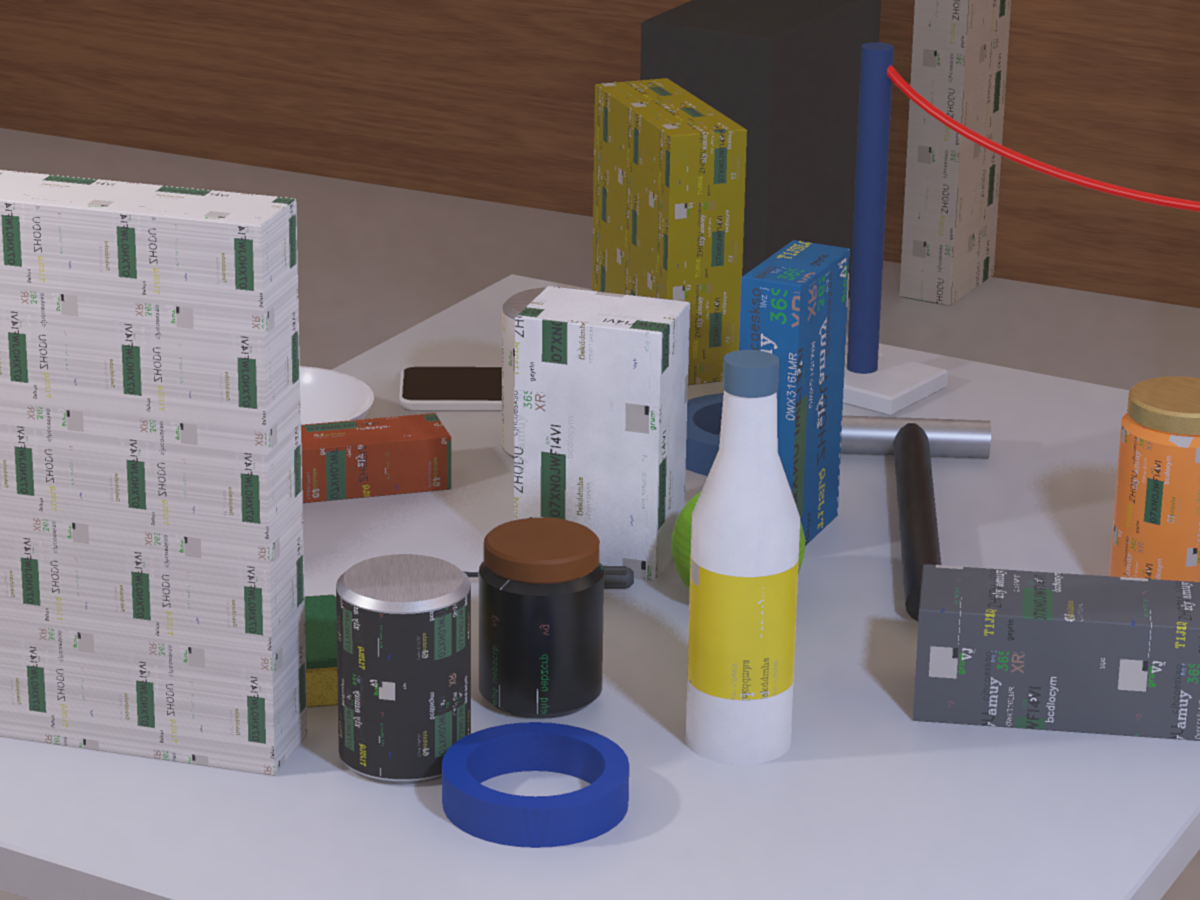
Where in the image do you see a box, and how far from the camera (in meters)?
(671, 210), 2.284 meters

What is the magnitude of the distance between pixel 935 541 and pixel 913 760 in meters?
0.27

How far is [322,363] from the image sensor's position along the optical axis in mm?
4598

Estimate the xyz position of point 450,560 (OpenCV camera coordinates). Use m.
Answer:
(-0.096, 0.071, 2.029)

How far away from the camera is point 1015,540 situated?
2.07 m

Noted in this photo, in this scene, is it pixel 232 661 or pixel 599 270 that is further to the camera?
pixel 599 270

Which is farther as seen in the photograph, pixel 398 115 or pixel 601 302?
pixel 398 115

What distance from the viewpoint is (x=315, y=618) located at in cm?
186.7

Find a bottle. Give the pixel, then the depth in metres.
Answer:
(743,580), 1.725 metres

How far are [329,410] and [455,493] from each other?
0.16 m

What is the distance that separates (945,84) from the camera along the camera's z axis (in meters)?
4.76

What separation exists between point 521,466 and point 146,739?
0.35 m

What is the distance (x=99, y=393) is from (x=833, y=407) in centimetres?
56.3

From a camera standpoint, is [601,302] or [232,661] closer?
[232,661]

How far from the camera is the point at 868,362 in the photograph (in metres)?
2.32

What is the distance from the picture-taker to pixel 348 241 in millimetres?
5148

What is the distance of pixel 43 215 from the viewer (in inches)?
65.34

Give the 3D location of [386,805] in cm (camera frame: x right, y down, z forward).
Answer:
(-11.6, 19.4, 171.4)

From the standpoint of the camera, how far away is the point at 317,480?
211.1 centimetres
